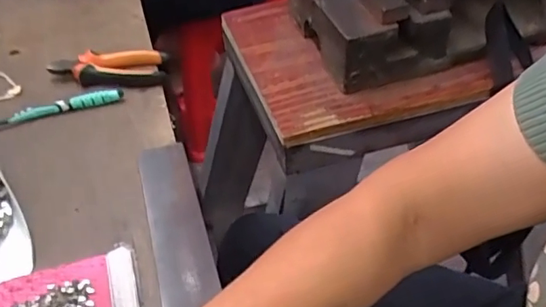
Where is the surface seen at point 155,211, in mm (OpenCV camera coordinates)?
(-108, 54, 479)

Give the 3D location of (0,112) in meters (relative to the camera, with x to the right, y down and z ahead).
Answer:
(-0.347, -0.052, 0.639)

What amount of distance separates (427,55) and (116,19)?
437mm

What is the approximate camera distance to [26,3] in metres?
0.800

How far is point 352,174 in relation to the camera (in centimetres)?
68.9

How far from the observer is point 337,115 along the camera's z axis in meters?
0.635

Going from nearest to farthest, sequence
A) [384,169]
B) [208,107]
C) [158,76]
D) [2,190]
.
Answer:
[384,169]
[2,190]
[158,76]
[208,107]

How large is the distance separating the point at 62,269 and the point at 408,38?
45.5cm

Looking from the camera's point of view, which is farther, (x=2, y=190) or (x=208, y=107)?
(x=208, y=107)

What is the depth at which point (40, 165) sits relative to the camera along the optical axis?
1.761ft

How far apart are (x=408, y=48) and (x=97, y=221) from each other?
406 mm

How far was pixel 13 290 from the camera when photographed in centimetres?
42.3

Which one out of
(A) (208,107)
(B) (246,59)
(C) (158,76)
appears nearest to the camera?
(C) (158,76)

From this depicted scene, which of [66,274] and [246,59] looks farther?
[246,59]

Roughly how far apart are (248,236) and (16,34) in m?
0.446

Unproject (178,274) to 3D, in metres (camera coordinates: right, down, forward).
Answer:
(-0.079, 0.100, 0.437)

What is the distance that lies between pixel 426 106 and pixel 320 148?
5.30 inches

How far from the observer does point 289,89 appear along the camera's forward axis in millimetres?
675

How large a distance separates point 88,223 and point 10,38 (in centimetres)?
39.4

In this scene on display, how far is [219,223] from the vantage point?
44.34 inches

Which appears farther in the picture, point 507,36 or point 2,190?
point 507,36

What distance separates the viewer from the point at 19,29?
29.07 inches

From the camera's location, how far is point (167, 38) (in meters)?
1.289
